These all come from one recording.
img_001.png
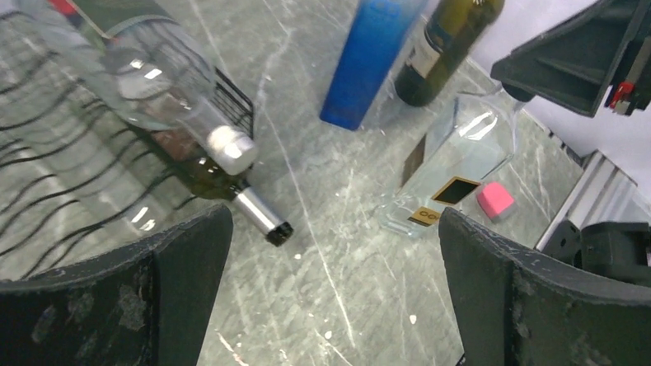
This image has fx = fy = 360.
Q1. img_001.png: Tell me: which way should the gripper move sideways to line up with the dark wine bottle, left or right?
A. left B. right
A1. A.

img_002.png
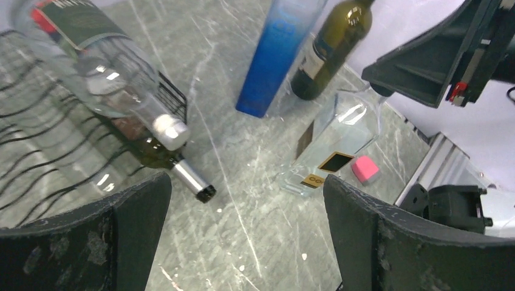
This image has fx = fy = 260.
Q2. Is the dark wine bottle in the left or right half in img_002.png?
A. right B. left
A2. B.

